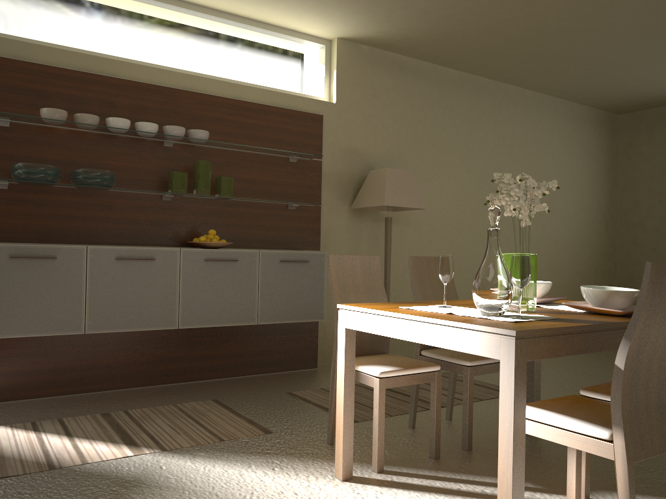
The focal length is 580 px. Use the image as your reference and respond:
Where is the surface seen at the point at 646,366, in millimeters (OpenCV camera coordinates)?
(1012, 376, 1859)

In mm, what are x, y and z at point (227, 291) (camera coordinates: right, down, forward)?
(-781, 310, 4262)

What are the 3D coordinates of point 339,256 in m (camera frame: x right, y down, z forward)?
(0.04, 0.04, 3.15)

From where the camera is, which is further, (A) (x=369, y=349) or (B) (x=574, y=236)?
(B) (x=574, y=236)

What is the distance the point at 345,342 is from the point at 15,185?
2597 millimetres

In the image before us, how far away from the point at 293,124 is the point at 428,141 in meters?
1.61

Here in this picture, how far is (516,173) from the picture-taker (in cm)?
664

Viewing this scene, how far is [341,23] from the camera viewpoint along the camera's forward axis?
4.94 meters

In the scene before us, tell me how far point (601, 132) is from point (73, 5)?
6.40 meters

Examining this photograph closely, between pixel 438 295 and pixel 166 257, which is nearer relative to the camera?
pixel 438 295

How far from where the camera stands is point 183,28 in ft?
15.0

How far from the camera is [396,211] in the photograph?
549 centimetres

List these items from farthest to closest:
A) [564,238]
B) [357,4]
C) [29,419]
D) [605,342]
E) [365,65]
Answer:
[564,238] > [365,65] > [357,4] > [29,419] > [605,342]

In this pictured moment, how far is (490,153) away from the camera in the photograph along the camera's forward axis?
21.0 ft

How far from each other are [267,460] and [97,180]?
2161mm

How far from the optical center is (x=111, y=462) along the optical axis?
2745 millimetres

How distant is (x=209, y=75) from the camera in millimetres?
4682

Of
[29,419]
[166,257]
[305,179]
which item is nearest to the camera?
[29,419]

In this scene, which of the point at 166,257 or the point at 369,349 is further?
the point at 166,257

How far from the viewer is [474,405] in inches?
156

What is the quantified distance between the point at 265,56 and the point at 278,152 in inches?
37.3

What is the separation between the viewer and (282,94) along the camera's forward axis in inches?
195

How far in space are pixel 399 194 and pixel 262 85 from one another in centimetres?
151
